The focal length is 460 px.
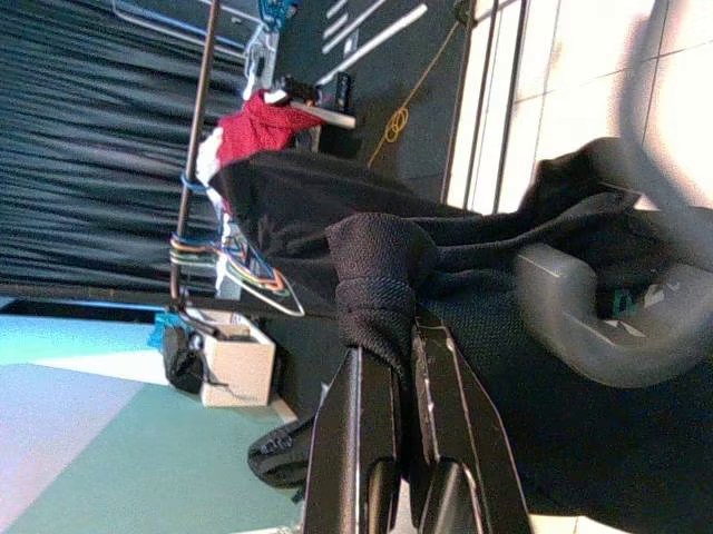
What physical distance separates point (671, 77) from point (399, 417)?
1.062 meters

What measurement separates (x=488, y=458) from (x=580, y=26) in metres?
1.206

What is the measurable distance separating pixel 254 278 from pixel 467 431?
767 mm

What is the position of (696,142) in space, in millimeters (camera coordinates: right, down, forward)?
(614, -226, 821)

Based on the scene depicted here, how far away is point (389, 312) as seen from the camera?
0.297 feet

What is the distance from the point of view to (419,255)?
0.365 feet

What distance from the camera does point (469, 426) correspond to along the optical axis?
69mm

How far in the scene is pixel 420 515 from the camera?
0.068m

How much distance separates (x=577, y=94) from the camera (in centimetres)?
99.9

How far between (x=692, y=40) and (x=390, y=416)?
1091 mm

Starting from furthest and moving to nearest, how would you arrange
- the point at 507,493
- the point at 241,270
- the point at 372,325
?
the point at 241,270 → the point at 372,325 → the point at 507,493

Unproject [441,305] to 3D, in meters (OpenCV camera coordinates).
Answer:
(0.021, 0.010, 0.120)

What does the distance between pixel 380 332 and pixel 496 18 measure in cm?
137.9

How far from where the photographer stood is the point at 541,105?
106.8cm

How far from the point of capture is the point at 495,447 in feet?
0.220

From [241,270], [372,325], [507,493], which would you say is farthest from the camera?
[241,270]

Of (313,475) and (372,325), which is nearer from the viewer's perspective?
(313,475)

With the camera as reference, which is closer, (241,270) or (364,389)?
(364,389)

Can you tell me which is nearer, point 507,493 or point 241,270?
point 507,493

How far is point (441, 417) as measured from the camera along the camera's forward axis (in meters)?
0.069

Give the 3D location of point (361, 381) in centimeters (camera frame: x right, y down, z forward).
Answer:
(0.0, 1.9, 7.7)

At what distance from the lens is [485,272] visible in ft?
0.409

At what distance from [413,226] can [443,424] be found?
0.056m
